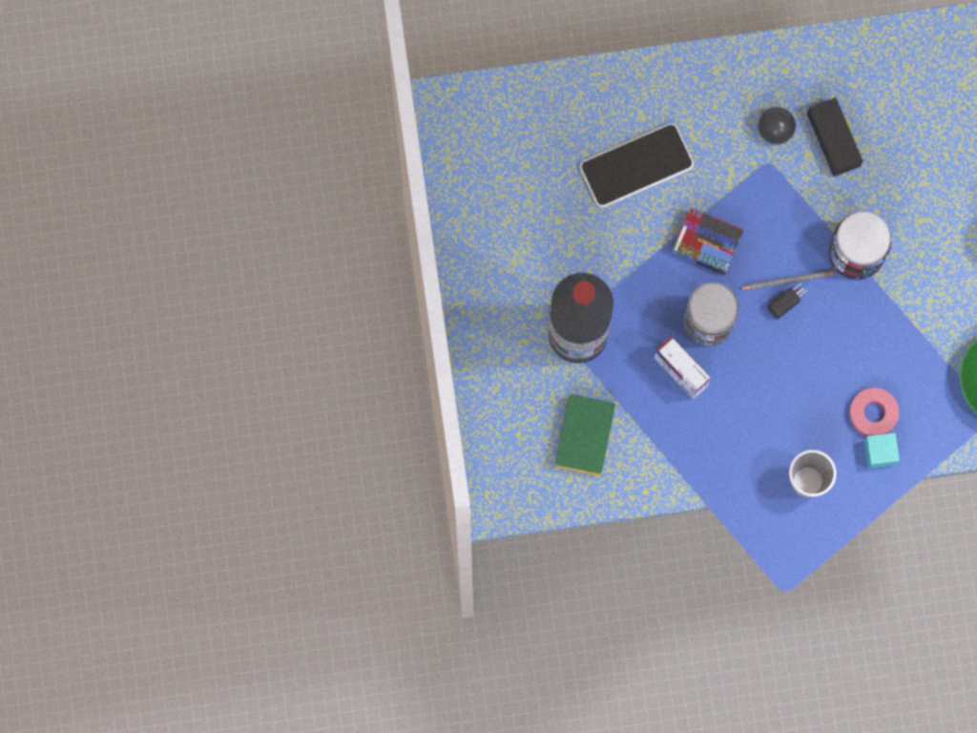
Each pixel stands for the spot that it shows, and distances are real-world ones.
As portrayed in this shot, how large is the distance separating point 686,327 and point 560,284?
0.288m

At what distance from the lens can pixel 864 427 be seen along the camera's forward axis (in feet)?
17.028

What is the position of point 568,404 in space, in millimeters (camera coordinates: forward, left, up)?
(5192, -116, -55)

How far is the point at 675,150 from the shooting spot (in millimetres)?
5278

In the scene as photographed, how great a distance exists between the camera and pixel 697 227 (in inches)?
206.09

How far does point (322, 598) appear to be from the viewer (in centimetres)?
607.8

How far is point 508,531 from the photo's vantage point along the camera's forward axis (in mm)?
5184

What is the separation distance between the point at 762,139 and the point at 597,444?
0.525 meters

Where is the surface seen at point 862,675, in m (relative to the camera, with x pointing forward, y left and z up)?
(6.055, -0.637, -0.525)

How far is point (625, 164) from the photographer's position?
5274 mm

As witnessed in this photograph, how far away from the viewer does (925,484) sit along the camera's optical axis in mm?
6114

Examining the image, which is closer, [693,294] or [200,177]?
[693,294]

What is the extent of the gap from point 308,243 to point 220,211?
164 millimetres

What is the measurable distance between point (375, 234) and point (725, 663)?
0.959 metres

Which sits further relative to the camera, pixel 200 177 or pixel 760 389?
pixel 200 177

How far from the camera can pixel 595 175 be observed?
17.293 feet

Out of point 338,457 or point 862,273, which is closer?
point 862,273
